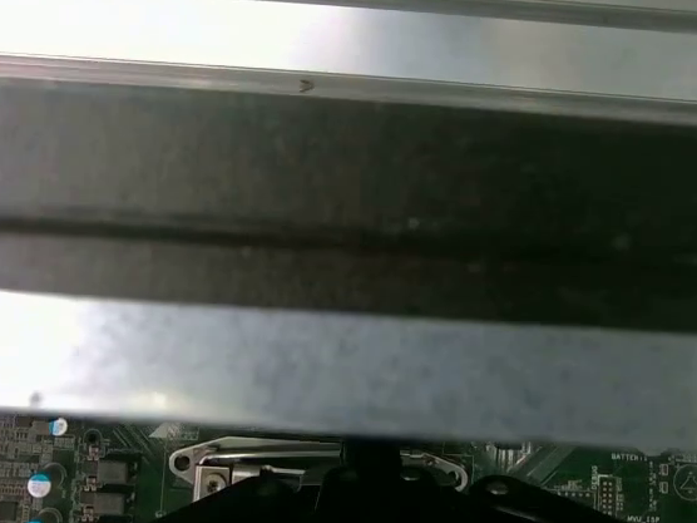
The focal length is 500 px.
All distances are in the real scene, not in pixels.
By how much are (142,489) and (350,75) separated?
0.178 metres

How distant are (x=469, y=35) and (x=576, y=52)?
1.86 inches

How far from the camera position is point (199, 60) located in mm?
208

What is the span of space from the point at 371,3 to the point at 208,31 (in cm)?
7.1

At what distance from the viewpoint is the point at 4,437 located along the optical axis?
169mm

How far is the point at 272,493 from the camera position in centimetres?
10.4

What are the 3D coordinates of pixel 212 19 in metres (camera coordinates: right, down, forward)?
(-0.058, -0.104, 0.208)

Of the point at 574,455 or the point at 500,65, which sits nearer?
the point at 574,455

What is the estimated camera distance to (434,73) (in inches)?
8.35

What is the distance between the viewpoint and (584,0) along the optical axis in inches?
8.48

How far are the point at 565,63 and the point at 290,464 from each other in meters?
0.198

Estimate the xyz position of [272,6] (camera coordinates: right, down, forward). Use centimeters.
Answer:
(-3.3, -10.9, 21.0)

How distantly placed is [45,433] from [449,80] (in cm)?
20.6

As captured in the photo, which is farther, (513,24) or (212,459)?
(513,24)

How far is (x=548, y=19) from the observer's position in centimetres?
21.5

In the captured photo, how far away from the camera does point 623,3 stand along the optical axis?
0.216m

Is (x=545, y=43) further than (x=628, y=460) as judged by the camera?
Yes

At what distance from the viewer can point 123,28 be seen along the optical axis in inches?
8.11

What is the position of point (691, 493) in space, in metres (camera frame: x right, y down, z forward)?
(0.121, 0.082, 0.179)

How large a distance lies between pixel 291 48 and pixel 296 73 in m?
0.011

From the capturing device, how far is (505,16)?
214 millimetres
